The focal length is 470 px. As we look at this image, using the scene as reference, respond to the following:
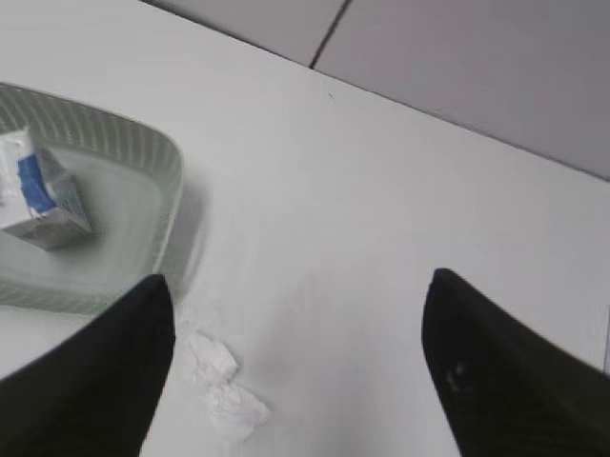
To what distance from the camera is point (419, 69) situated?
456 mm

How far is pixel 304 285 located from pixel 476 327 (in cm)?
35.5

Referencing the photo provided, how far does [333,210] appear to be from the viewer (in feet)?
1.516

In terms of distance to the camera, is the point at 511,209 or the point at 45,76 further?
the point at 511,209

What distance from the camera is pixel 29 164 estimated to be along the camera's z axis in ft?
1.044

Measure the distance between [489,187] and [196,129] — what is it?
0.313 m

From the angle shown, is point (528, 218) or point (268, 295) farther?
point (528, 218)

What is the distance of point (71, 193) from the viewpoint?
0.379m

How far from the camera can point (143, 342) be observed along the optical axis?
0.329 ft

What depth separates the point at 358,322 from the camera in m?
0.445

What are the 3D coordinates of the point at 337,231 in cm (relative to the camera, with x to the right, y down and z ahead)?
(3.0, 2.0, 45.9)

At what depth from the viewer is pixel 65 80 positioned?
0.430 meters

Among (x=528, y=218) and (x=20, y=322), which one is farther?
(x=528, y=218)

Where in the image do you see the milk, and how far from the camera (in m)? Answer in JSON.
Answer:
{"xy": [38, 195], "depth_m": 0.316}

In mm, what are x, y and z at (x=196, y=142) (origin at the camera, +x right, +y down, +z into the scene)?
(-105, -66, 445)

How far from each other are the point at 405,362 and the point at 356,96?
0.273 metres

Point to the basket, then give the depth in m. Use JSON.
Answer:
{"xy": [163, 167], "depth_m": 0.400}

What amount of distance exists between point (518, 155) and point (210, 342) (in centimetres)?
38.4

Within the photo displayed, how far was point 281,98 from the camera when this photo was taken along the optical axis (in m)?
0.476
